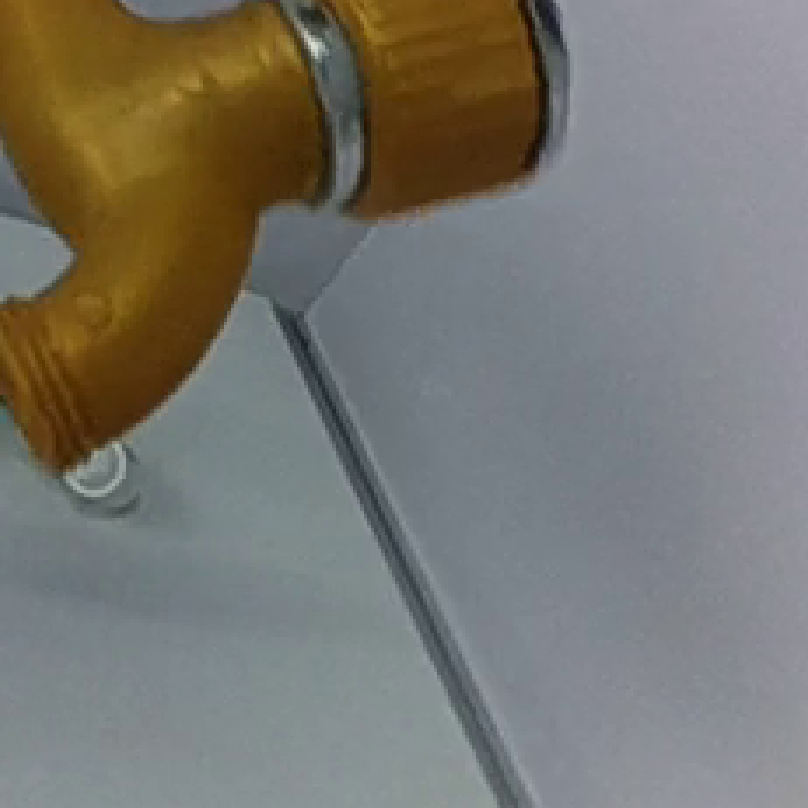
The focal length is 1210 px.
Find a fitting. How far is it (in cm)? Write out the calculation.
Position in the image: (390, 85)
Edge pixels: (4, 139), (558, 39)
Apparent size = sqrt((558 - 4)^2 + (139 - 39)^2) = 563 px
Physical size: about 6.9 cm
Depth = focal length * physical size / apparent size = 1210 * 6.9 / 563 = 14.8 cm
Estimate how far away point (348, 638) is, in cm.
67.6
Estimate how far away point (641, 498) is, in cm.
68.7
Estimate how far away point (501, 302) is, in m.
0.812
